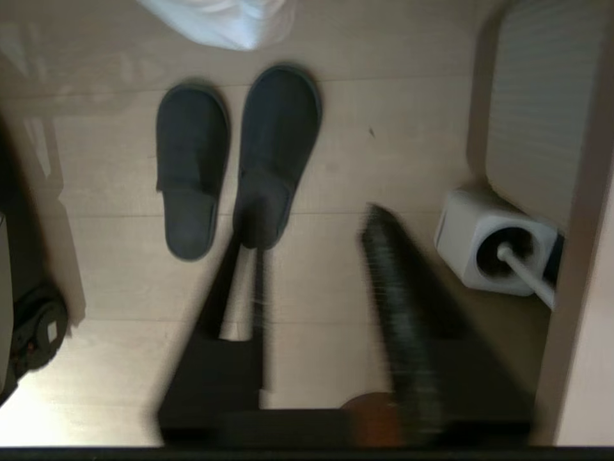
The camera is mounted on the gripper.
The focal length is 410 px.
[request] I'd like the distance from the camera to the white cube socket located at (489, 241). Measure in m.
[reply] Maybe 0.592 m.
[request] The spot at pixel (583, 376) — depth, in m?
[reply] Looks like 0.213 m.
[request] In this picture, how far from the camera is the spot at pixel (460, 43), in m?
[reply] Approximately 0.609 m.
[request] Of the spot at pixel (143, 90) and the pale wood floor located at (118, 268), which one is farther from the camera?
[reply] That's the pale wood floor located at (118, 268).
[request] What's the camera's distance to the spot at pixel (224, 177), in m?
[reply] Estimated at 0.680 m.
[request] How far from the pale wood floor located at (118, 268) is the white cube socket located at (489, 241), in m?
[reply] It's about 0.633 m.
